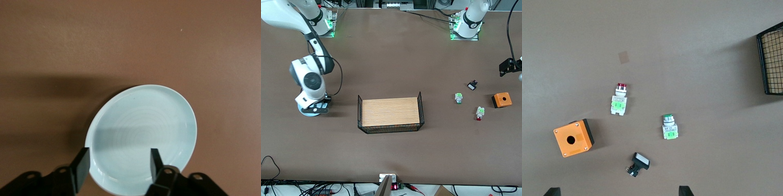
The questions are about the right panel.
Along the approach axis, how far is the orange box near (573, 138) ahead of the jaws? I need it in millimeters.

344 millimeters.

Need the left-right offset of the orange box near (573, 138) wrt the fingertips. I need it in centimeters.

14.5 centimeters left.

